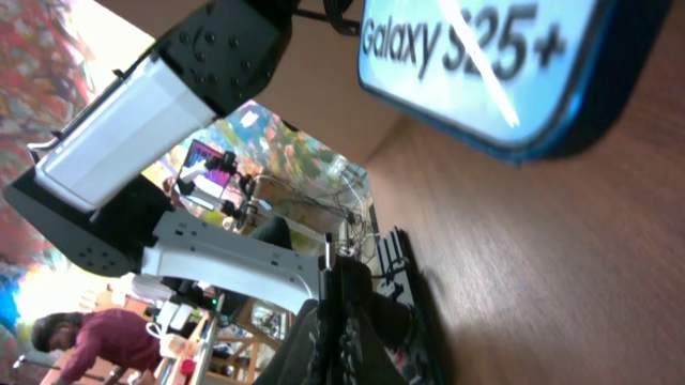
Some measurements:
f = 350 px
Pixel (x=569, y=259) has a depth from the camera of 13.8 inches.
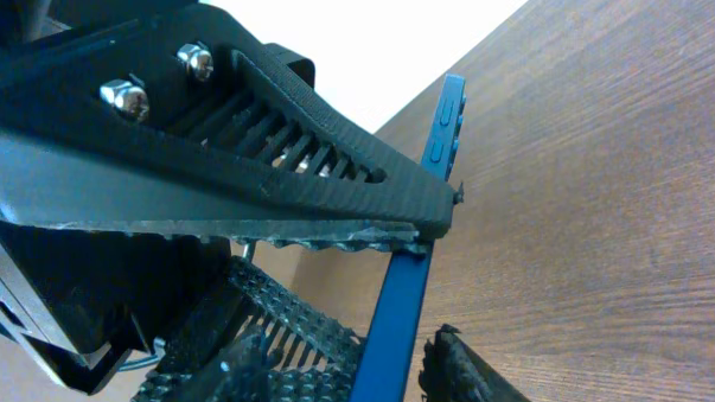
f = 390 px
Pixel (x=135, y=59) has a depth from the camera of 2.8 inches.
